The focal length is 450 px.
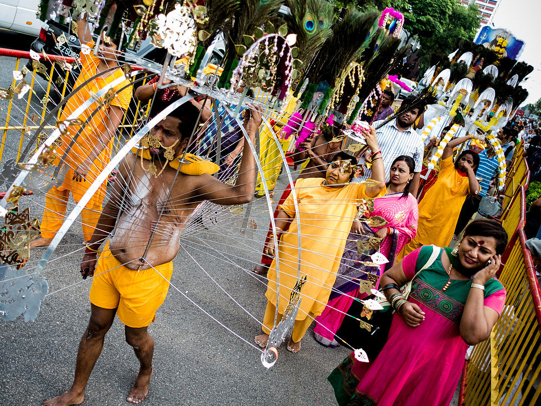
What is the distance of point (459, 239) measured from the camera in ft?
9.21

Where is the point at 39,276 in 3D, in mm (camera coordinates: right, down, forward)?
(-899, 284, 1736)

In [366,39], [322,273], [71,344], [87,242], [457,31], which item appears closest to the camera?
[366,39]

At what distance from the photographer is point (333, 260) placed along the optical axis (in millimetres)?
3514

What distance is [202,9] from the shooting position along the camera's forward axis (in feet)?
5.52

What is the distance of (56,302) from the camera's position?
3.28m

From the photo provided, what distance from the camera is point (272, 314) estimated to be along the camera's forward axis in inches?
148

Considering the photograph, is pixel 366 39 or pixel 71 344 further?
pixel 71 344

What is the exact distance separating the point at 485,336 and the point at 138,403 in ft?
6.61

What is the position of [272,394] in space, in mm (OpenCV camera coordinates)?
(15, 1365, 3202)

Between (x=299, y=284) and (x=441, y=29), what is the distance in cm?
3948

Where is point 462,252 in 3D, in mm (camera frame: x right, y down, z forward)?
(1111, 288, 2613)

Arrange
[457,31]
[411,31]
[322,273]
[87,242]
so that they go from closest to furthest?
[87,242] → [322,273] → [411,31] → [457,31]

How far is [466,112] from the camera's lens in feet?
21.6

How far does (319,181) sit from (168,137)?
1.96 meters

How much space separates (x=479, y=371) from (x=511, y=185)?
7.21m

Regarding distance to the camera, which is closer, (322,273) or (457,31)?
(322,273)

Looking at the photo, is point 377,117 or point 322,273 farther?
point 377,117

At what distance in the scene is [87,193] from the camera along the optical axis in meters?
1.71

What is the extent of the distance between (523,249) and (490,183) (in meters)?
3.47

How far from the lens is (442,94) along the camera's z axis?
6569 mm

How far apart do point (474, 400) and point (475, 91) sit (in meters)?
4.72

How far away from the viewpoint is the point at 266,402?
3.10 meters
